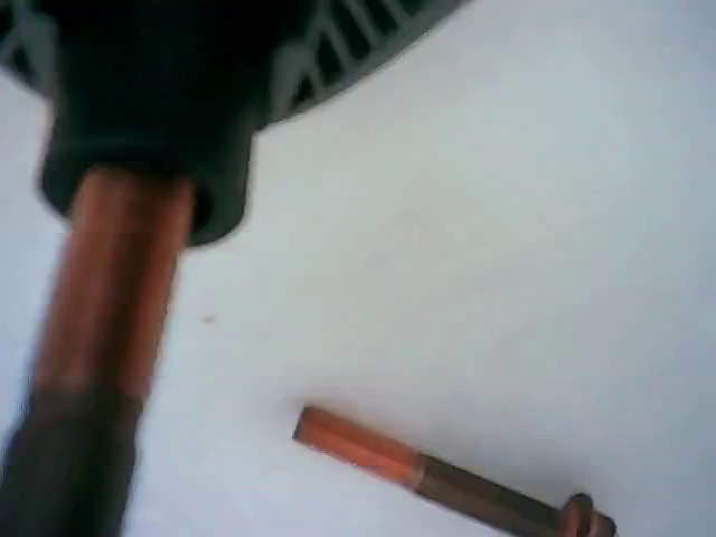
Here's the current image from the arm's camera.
[request] How far into the scene is point x=171, y=476, counting from the camera, in cm?
[reply] 18.9
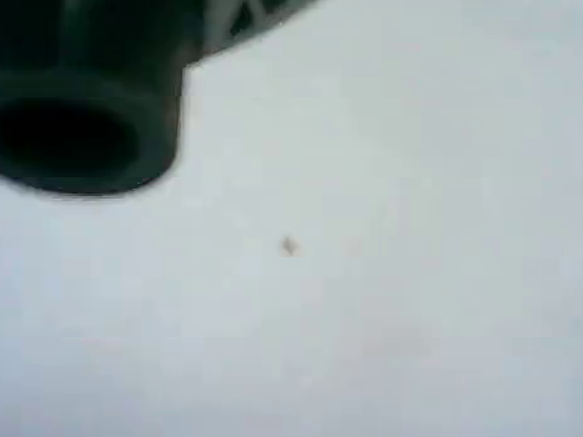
[request] How far into the scene is point x=581, y=171, counting from the camera, in cm?
[reply] 18.9
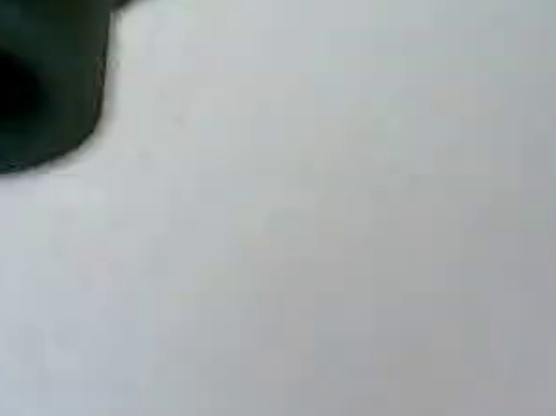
[request] How far into the scene is point x=507, y=279, counting from the camera, in cm?
[reply] 30.9
